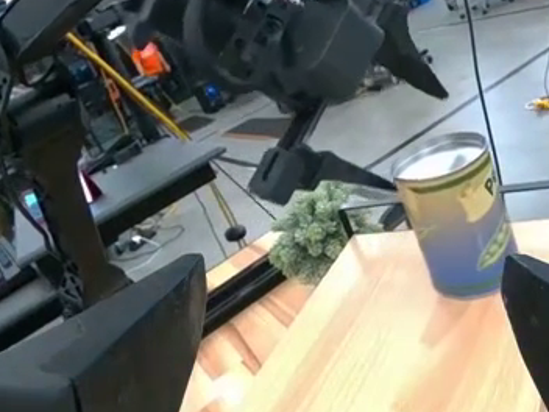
Note to self: check how much farther the point at 237,64 is from the camera than the point at 548,267.
A. 220 mm B. 134 mm C. 361 mm
=> A
Note to self: check how much farther the point at 95,247 is from the camera than the point at 499,404.
A. 225 mm B. 349 mm C. 93 mm D. 145 mm
=> B
Note to self: check how much farther the point at 275,370 is from the camera than the point at 178,311.
A. 1097 mm B. 555 mm C. 2168 mm D. 281 mm
=> D
Tell me the distance from the viewpoint to the point at 467,71.
A. 7649 mm B. 3910 mm C. 14964 mm
=> B
Now find how far the point at 548,267 is from the point at 237,64.
A. 402 mm B. 253 mm C. 159 mm D. 640 mm
=> B
how far is it the point at 499,404 to the point at 467,71
A. 4097 mm B. 2033 mm
=> A
